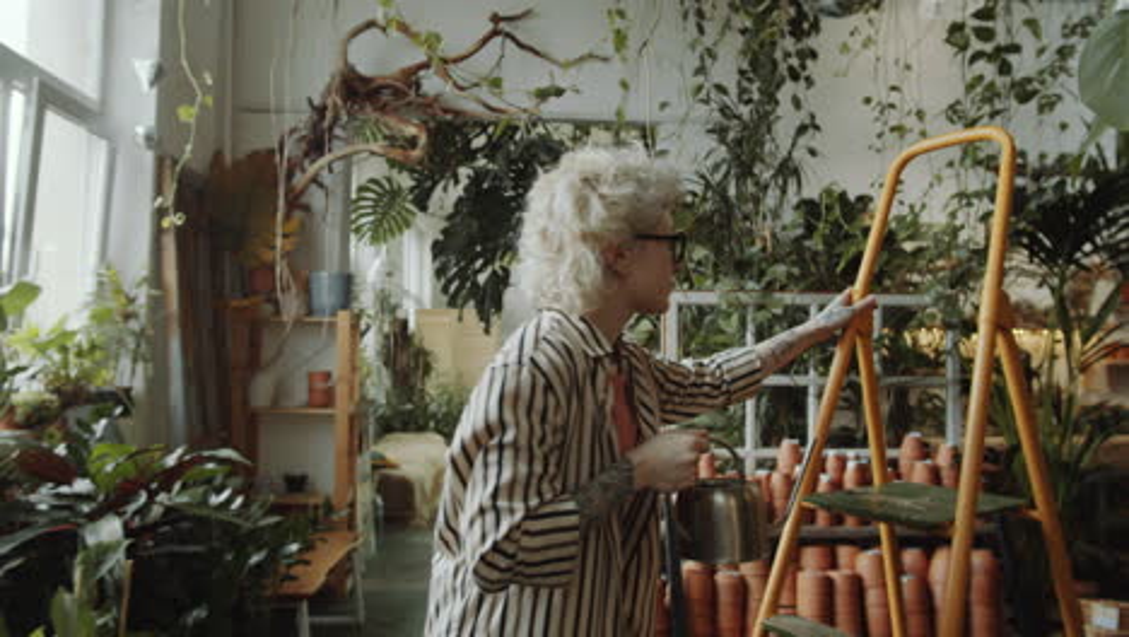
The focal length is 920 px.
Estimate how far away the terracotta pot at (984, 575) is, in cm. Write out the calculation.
Opposite edges: (985, 548), (983, 603)
Actual size ≈ 12.1 cm
Apparent size = √((985 − 983)² + (603 − 548)²) = 55 px
Distance = focal length × actual size ÷ apparent size = 920 × 12.1 ÷ 55 = 202.4 cm
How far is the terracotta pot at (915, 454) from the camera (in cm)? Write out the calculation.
Opposite edges: (915, 432), (909, 479)
Actual size ≈ 12.4 cm
Apparent size = √((915 − 909)² + (479 − 432)²) = 47 px
Distance = focal length × actual size ÷ apparent size = 920 × 12.4 ÷ 47 = 242.7 cm
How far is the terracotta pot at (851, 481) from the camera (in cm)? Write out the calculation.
Opposite edges: (856, 459), (856, 526)
Actual size ≈ 16.6 cm
Apparent size = 526 − 459 = 67 px
Distance = focal length × actual size ÷ apparent size = 920 × 16.6 ÷ 67 = 227.9 cm
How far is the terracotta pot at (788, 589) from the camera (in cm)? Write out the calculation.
Opposite edges: (791, 565), (786, 606)
Actual size ≈ 9.7 cm
Apparent size = √((791 − 786)² + (606 − 565)²) = 41 px
Distance = focal length × actual size ÷ apparent size = 920 × 9.7 ÷ 41 = 217.7 cm
